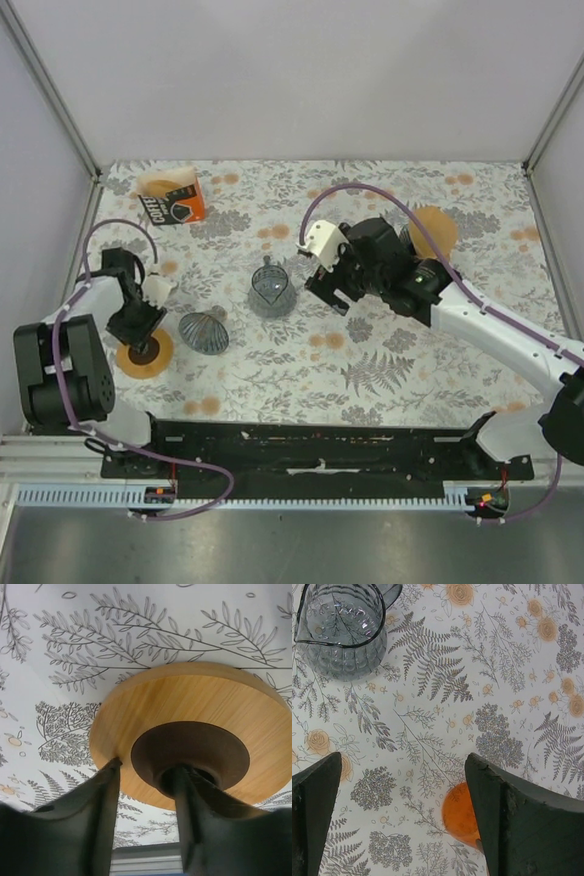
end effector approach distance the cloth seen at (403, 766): 0.093 m
